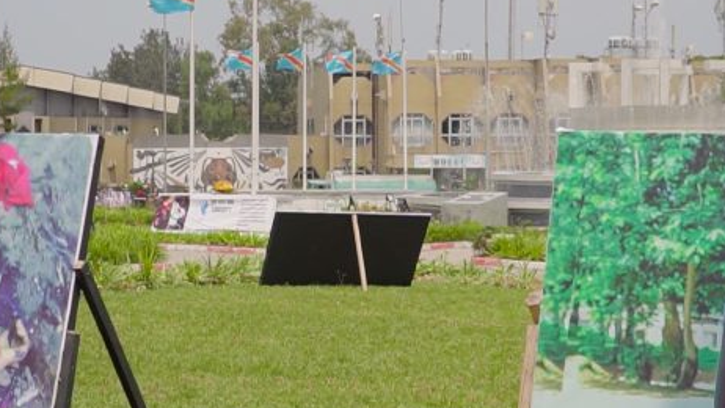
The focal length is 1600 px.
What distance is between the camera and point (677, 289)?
17.2ft

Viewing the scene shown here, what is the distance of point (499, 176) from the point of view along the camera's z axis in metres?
51.5

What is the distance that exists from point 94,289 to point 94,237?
61.2 ft

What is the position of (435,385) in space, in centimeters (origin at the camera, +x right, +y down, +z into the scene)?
(54, 134, 1188)

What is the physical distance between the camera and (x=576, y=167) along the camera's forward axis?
5.46 m

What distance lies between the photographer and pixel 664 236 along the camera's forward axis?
17.4 feet

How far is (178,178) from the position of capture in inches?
2699

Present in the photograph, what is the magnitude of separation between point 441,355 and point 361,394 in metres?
2.57

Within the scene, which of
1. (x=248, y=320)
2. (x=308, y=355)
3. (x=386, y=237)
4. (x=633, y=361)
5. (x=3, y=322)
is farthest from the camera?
(x=386, y=237)

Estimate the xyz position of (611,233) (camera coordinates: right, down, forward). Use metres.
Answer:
(0.83, 0.10, 5.36)

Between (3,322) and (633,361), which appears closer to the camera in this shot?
(633,361)

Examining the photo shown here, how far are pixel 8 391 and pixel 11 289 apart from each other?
1.50ft

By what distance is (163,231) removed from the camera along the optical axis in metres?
30.9

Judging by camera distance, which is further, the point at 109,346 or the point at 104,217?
the point at 104,217

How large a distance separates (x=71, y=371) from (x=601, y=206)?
8.15ft

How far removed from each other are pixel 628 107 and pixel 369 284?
2817cm

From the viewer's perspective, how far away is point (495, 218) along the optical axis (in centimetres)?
4169

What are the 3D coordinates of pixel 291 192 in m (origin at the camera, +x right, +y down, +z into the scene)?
(-2.39, -0.39, 53.61)

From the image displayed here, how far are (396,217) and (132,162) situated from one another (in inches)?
2107

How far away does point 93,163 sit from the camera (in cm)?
703

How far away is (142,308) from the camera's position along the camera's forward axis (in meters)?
17.8

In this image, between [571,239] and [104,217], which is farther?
[104,217]

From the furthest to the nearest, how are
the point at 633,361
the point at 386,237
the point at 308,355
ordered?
the point at 386,237 → the point at 308,355 → the point at 633,361
